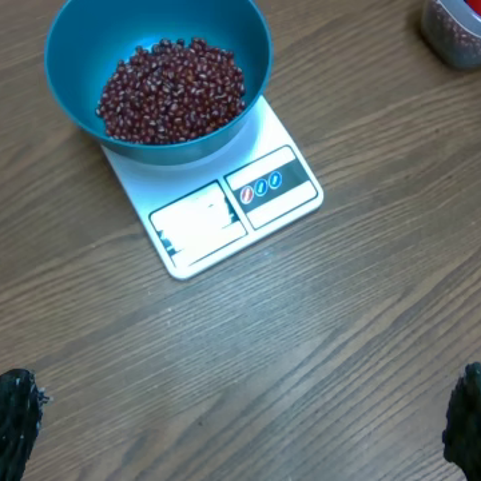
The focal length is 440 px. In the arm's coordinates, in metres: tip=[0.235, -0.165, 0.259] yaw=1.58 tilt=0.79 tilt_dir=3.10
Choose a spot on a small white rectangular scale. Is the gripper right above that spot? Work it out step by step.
Small white rectangular scale: at (213, 202)
Spot straight below the gripper: (230, 390)
Offset right in the picture ≈ -0.020 m
Offset up in the picture ≈ 0.153 m
Picture right, in the arm's axes = (cos(yaw), sin(yaw)) = (cos(1.58), sin(1.58)) = (-0.009, 1.000)
Picture up, in the arm's axes = (-sin(yaw), cos(yaw)) = (-1.000, -0.009)
Move = offset right × picture right + offset up × picture up = -0.020 × (-0.009, 1.000) + 0.153 × (-1.000, -0.009) = (-0.153, -0.021) m
Target = tip + move = (0.235, -0.165) + (-0.153, -0.021) = (0.082, -0.186) m
Distance to move = √((-0.153)² + (-0.021)²) = 0.154 m
Lined up (within 0.02 m)? 0.154 ≥ 0.02, so no
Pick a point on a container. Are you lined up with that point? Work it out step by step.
Container: at (468, 39)
Spot straight below the gripper: (230, 390)
Offset right in the picture ≈ 0.210 m
Offset up in the picture ≈ 0.309 m
Picture right, in the arm's axes = (cos(yaw), sin(yaw)) = (cos(1.58), sin(1.58)) = (-0.009, 1.000)
Picture up, in the arm's axes = (-sin(yaw), cos(yaw)) = (-1.000, -0.009)
Move = offset right × picture right + offset up × picture up = 0.210 × (-0.009, 1.000) + 0.309 × (-1.000, -0.009) = (-0.311, 0.207) m
Target = tip + move = (0.235, -0.165) + (-0.311, 0.207) = (-0.076, 0.042) m
Distance to move = √((-0.311)² + 0.207²) = 0.374 m
Lined up (within 0.02 m)? 0.374 ≥ 0.02, so no
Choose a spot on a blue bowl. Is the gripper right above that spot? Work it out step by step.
Blue bowl: at (99, 27)
Spot straight below the gripper: (230, 390)
Offset right in the picture ≈ -0.118 m
Offset up in the picture ≈ 0.282 m
Picture right, in the arm's axes = (cos(yaw), sin(yaw)) = (cos(1.58), sin(1.58)) = (-0.009, 1.000)
Picture up, in the arm's axes = (-sin(yaw), cos(yaw)) = (-1.000, -0.009)
Move = offset right × picture right + offset up × picture up = -0.118 × (-0.009, 1.000) + 0.282 × (-1.000, -0.009) = (-0.281, -0.121) m
Target = tip + move = (0.235, -0.165) + (-0.281, -0.121) = (-0.046, -0.286) m
Distance to move = √((-0.281)² + (-0.121)²) = 0.306 m
Lined up (within 0.02 m)? 0.306 ≥ 0.02, so no
